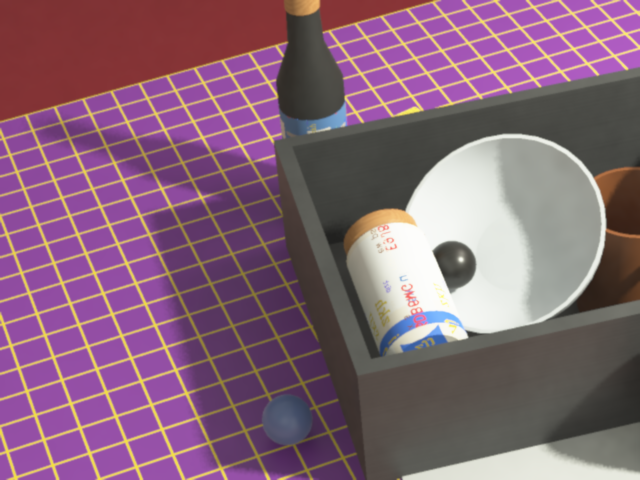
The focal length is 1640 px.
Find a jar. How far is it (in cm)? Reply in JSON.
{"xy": [400, 283], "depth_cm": 122.8}
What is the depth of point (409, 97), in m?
1.652
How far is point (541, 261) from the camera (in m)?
1.328
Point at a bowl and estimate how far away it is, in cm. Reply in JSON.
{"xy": [514, 227], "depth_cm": 134.7}
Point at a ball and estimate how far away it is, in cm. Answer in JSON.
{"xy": [287, 419], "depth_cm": 127.5}
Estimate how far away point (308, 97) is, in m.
1.423
